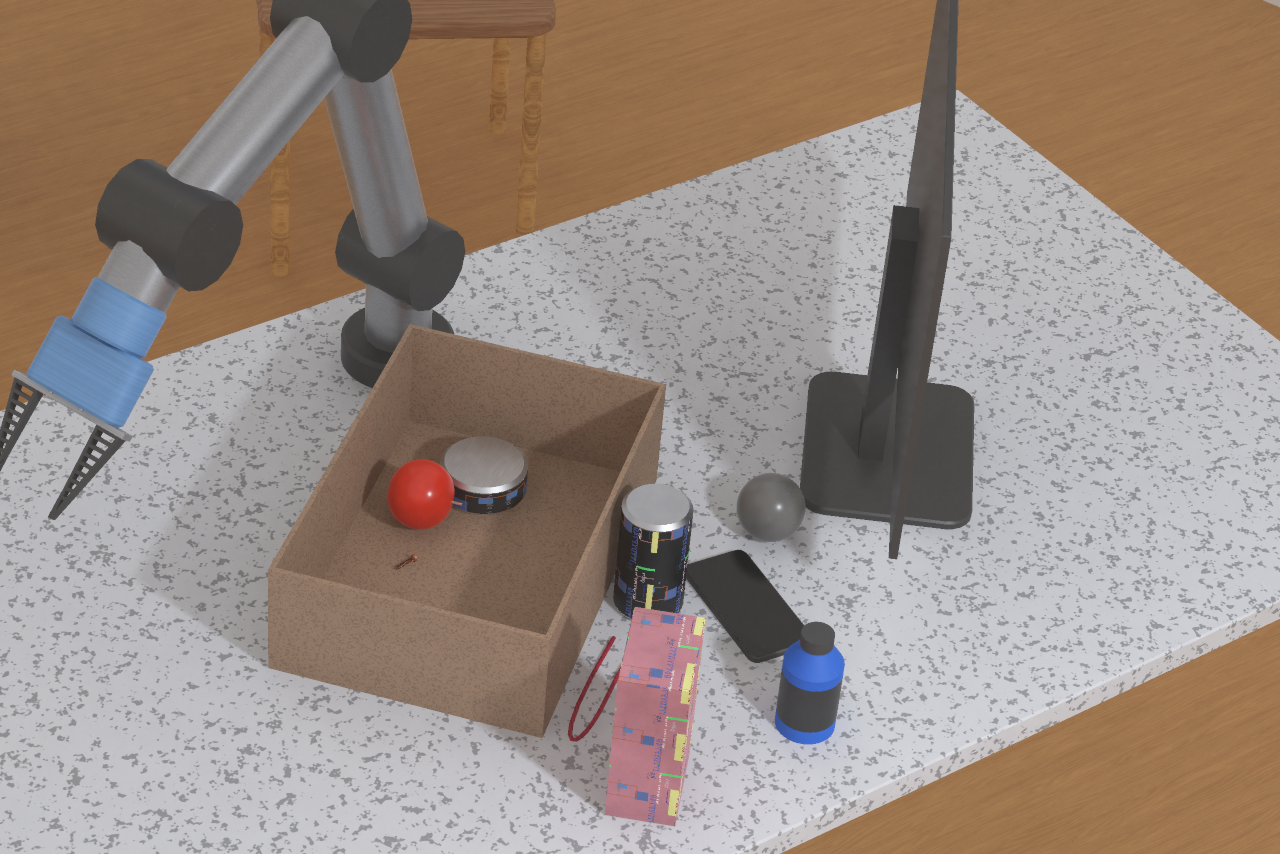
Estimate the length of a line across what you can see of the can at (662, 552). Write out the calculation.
Physical size ~ 6.4 cm
Endpoints: (618, 549), (688, 555)
Size in the image = sqrt((688 - 618)**2 + (555 - 549)**2) = 70 px
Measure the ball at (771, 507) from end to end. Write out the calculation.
Physical size ~ 6.6 cm
Endpoints: (736, 507), (805, 507)
Size in the image = 805 - 736 = 69 px
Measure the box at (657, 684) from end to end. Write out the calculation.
Physical size ~ 18.6 cm
Endpoints: (641, 820), (666, 612)
Size in the image = sqrt((666 - 641)**2 + (820 - 612)**2) = 209 px
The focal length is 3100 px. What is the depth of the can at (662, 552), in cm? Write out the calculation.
Distance = focal length * physical size / size in the image = 3100 * 6.4 / 70 = 283.4 cm
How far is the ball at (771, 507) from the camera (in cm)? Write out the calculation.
Distance = focal length * physical size / size in the image = 3100 * 6.6 / 69 = 296.5 cm
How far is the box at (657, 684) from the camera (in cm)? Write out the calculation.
Distance = focal length * physical size / size in the image = 3100 * 18.6 / 209 = 275.9 cm
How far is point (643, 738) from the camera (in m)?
2.63
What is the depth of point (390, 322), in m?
3.10
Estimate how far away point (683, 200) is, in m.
3.42
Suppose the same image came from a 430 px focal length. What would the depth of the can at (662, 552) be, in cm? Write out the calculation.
Distance = focal length * physical size / size in the image = 430 * 6.4 / 70 = 39.3 cm
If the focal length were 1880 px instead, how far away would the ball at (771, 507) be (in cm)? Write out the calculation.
Distance = focal length * physical size / size in the image = 1880 * 6.6 / 69 = 179.8 cm
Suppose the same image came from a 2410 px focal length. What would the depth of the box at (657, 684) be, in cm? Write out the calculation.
Distance = focal length * physical size / size in the image = 2410 * 18.6 / 209 = 214.5 cm
